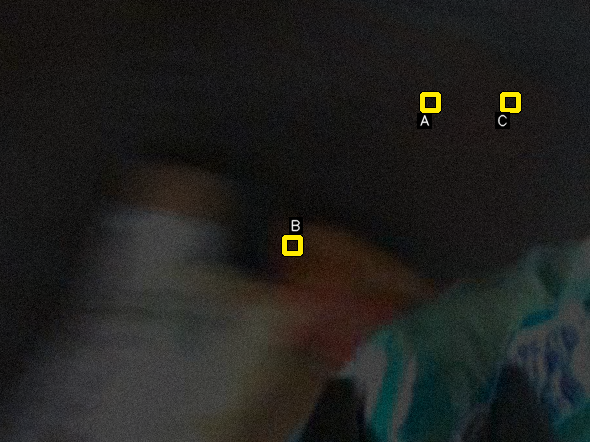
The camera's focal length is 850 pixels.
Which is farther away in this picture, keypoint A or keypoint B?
Keypoint B, it's more distant.

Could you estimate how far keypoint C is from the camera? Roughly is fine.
Its depth is about 12 in.

